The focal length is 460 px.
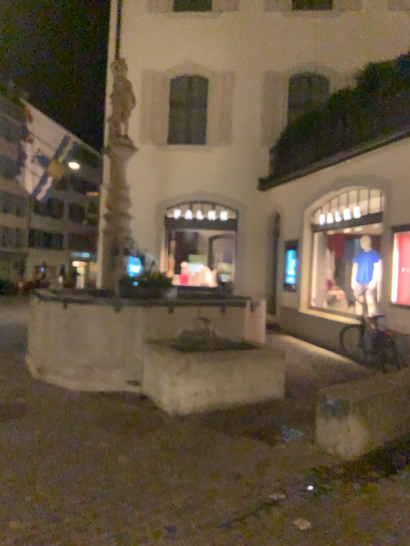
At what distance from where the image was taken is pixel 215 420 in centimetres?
455

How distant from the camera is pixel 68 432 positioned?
410 centimetres

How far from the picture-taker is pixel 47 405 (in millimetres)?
4664

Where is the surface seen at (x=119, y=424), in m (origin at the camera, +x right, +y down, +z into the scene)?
(-0.79, 1.47, 4.32)

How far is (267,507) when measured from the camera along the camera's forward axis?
298 cm

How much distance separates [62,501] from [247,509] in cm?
121

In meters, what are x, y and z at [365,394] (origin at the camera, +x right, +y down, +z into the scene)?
(1.37, 1.09, 3.94)

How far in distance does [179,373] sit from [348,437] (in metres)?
1.79

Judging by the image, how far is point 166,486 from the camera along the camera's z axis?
324cm

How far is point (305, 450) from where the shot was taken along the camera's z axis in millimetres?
3895

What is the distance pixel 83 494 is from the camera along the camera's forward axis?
10.2ft

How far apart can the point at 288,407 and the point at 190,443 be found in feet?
4.44

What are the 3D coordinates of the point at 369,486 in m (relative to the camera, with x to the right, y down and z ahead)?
(1.18, 1.56, 3.30)

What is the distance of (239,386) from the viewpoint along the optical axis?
4.99 metres

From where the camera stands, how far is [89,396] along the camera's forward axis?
4.93 metres
